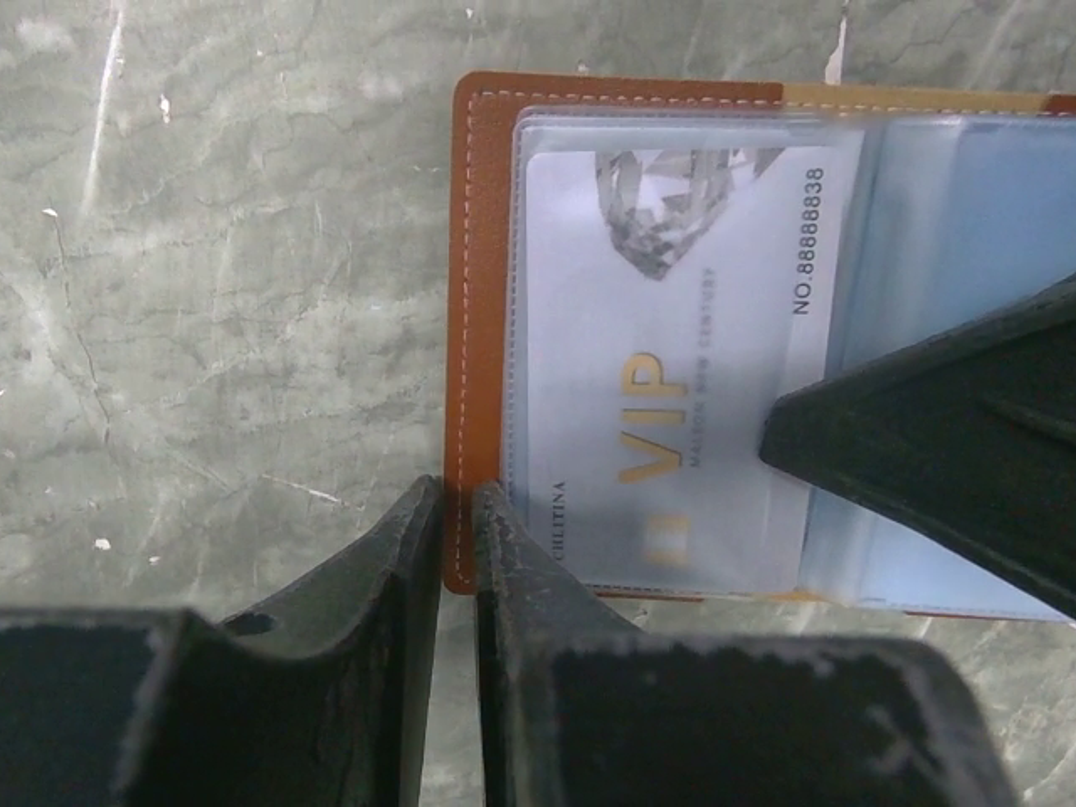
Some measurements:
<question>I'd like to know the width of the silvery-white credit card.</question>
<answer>5.9 cm.</answer>
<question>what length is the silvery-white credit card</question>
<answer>8.8 cm.</answer>
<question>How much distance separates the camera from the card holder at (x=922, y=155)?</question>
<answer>12.6 cm.</answer>
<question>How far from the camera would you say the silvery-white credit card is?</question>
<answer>13.0 cm.</answer>
